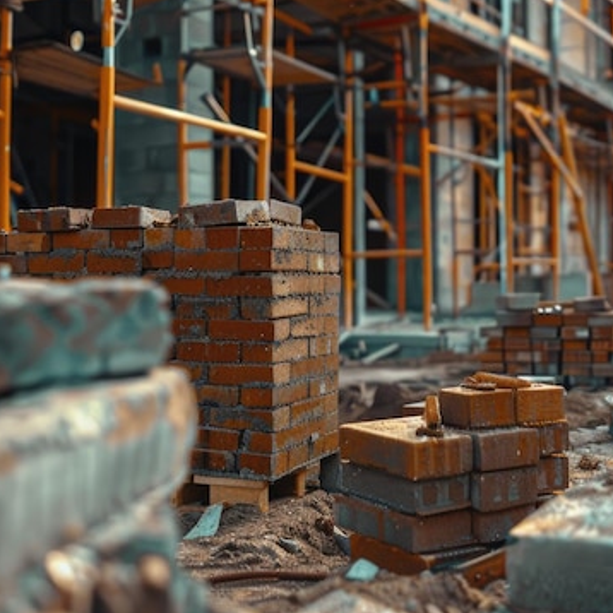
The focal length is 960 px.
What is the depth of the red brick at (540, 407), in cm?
394.7
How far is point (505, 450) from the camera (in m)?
3.76
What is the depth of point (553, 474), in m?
4.04
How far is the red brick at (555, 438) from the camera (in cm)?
400.0
